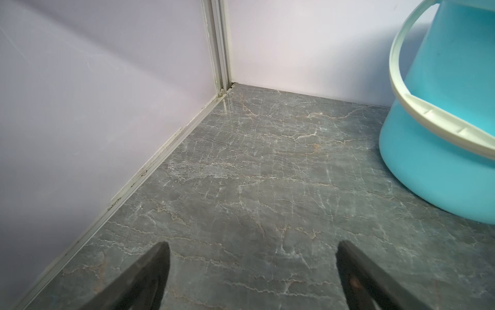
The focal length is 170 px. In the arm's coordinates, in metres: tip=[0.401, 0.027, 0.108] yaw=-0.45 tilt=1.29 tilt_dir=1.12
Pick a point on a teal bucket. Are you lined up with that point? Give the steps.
Teal bucket: pixel (454, 179)
Where the gripper would land, going straight down: (251, 292)
Error right in the image ≈ 0.201 m
Error up in the image ≈ 0.072 m
Image right, in the arm's axes = (cos(yaw), sin(yaw)) = (cos(-0.45), sin(-0.45)) = (0.900, -0.435)
Image up, in the arm's axes = (-sin(yaw), cos(yaw)) = (0.435, 0.900)
Move = error right × image right + error up × image up = 0.201 × (0.900, -0.435) + 0.072 × (0.435, 0.900) = (0.212, -0.023) m
Target = tip + move = (0.401, 0.027) + (0.212, -0.023) = (0.613, 0.004) m
Length of the move = √(0.212² + (-0.023)²) = 0.213 m
Lined up (within 0.02 m)? 0.213 ≥ 0.02, so no
